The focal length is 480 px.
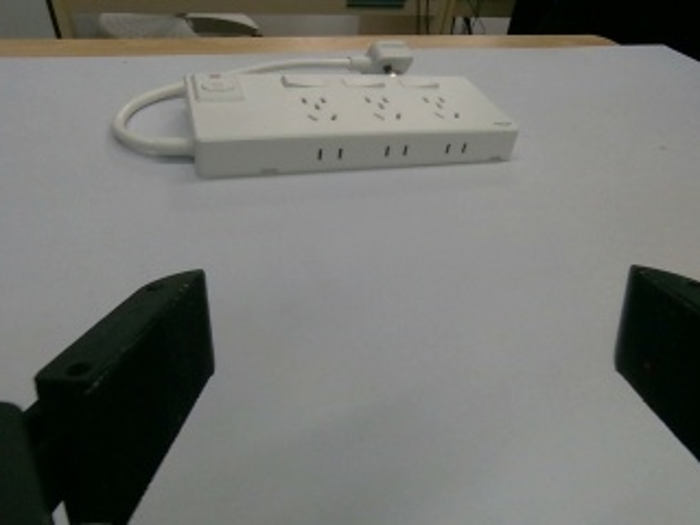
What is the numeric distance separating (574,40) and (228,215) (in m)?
0.63

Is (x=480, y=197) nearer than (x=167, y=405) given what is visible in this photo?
No

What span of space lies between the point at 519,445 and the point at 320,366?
0.08 meters

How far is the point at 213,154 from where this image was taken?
0.27m

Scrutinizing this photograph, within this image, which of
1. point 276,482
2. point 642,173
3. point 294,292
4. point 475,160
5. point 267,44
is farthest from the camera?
point 267,44

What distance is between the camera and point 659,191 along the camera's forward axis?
1.111 feet

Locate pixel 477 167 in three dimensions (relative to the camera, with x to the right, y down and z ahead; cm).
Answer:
(8.9, -6.6, 32.8)

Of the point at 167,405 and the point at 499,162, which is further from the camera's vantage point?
the point at 499,162

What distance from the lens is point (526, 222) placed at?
28.8 centimetres

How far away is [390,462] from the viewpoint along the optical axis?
6.63 inches

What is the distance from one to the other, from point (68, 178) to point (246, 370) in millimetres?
160

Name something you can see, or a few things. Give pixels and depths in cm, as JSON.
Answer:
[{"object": "power strip", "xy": [342, 121], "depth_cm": 29.6}]

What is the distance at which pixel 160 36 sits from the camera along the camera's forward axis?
178.3 centimetres

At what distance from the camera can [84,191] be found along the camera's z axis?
0.26 meters

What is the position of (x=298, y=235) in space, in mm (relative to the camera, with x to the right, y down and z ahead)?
(-27, -14, 251)

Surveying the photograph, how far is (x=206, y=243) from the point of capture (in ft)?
0.78

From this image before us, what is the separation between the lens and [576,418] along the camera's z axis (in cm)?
19.1

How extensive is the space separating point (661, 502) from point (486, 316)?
3.84 inches
